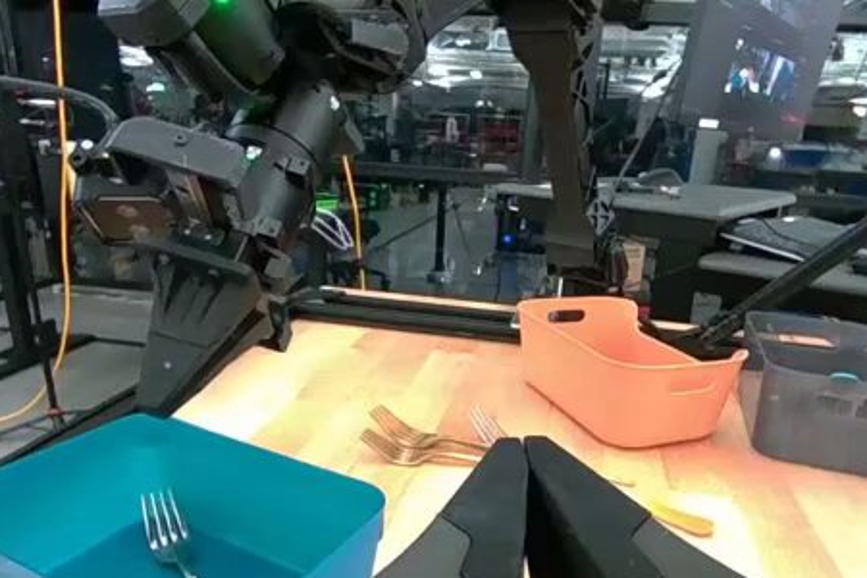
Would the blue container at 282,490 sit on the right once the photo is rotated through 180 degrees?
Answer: yes
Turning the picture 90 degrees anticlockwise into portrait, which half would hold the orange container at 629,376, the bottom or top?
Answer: top
